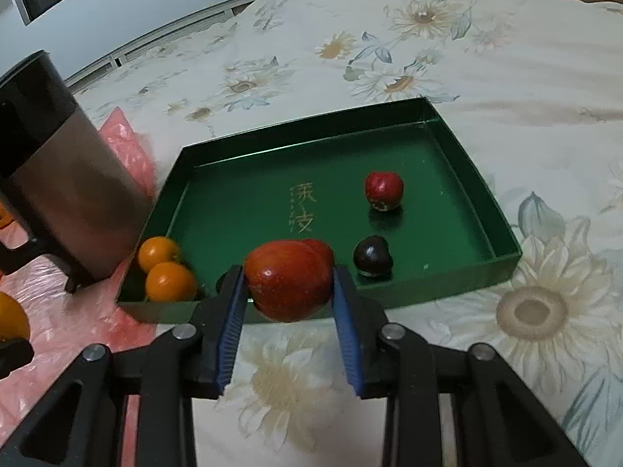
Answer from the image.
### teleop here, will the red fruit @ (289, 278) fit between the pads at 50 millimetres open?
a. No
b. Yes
b

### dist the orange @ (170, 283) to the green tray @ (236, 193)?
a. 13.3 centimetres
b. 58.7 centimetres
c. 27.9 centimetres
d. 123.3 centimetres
a

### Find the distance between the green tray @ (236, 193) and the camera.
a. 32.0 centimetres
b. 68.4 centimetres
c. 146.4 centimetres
a

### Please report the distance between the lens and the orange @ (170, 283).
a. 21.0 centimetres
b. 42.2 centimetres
a

